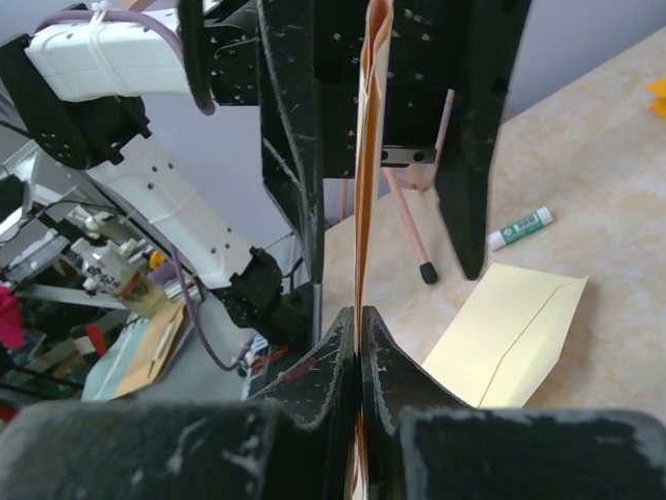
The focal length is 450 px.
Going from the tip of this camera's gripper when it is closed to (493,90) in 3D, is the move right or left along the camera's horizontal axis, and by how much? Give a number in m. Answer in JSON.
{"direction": "right", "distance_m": 0.057}

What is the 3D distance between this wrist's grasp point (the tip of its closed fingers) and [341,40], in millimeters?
115

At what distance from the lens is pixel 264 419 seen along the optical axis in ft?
0.114

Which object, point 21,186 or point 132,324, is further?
point 132,324

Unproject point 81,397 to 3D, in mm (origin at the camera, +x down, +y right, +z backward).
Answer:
(300, -508, -953)

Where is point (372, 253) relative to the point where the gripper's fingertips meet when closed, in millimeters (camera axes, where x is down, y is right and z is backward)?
(-16, 53, -554)

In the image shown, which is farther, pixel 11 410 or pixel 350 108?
pixel 11 410

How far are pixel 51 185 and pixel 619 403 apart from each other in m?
0.907

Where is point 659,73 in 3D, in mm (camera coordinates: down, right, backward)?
(-244, 450, -579)

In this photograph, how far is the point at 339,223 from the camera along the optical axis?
2.788ft

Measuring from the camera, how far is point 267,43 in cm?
17.0

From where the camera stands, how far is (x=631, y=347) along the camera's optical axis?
1.164 ft

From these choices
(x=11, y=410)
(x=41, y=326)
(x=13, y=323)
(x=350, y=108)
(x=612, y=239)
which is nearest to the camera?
(x=350, y=108)

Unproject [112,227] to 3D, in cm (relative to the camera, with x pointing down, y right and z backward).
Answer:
(-4.6, -44.7, -95.8)

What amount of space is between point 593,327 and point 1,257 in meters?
0.948

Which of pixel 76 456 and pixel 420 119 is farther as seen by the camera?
pixel 420 119

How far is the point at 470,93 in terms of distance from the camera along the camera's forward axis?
6.99 inches

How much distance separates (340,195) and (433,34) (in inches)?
26.97

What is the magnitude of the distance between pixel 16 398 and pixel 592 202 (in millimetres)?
3840

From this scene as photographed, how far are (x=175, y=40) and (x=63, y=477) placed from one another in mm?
351

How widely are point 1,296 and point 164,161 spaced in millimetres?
2609

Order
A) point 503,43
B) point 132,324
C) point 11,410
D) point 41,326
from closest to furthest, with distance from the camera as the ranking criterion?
point 503,43 < point 132,324 < point 41,326 < point 11,410

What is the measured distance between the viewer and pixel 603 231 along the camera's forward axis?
17.94 inches

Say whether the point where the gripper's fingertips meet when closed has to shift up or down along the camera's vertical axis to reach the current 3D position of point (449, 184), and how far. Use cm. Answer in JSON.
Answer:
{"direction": "up", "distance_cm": 5.0}

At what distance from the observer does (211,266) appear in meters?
0.557

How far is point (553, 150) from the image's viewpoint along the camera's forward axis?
605mm

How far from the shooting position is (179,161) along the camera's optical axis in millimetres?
848
